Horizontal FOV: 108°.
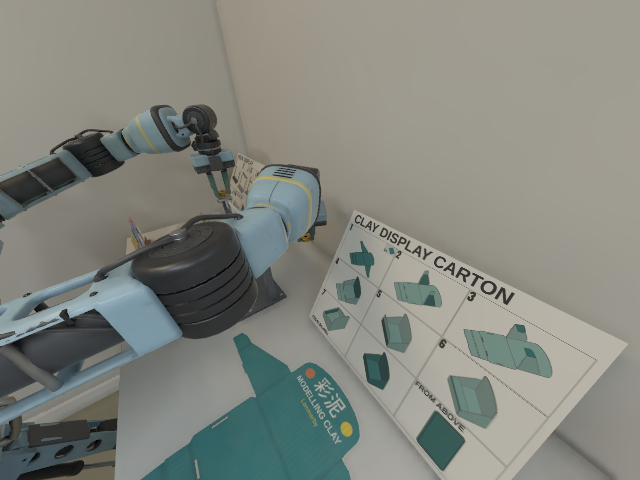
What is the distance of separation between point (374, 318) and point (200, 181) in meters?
1.041

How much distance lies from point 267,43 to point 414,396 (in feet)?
3.128

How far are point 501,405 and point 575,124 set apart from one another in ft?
1.145

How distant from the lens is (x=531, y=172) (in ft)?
0.985

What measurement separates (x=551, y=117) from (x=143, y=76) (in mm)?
1190

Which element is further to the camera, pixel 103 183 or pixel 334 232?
pixel 103 183

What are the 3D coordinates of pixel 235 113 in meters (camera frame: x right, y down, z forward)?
(-0.391, -0.585, 1.086)

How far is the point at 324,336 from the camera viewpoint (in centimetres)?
56.7

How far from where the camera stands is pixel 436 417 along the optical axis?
36.3 centimetres

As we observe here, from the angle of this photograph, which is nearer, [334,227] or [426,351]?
[426,351]

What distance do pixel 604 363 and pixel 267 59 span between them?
96.4 cm

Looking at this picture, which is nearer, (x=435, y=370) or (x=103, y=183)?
(x=435, y=370)

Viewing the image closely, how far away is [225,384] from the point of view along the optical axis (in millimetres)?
487

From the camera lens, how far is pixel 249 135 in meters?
1.093

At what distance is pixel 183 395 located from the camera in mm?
474

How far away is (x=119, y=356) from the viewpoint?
0.218 metres

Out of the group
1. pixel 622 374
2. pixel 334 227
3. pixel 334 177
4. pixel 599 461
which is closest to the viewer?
pixel 622 374

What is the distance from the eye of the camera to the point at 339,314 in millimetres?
535

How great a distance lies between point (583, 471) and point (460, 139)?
0.530 metres

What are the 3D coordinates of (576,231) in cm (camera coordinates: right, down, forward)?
(31.2, -1.0, 28.5)

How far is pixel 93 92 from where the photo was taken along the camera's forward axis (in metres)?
0.815

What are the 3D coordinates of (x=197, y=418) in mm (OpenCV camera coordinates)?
(-229, 334, 438)

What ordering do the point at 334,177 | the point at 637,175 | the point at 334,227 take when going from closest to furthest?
the point at 637,175
the point at 334,177
the point at 334,227
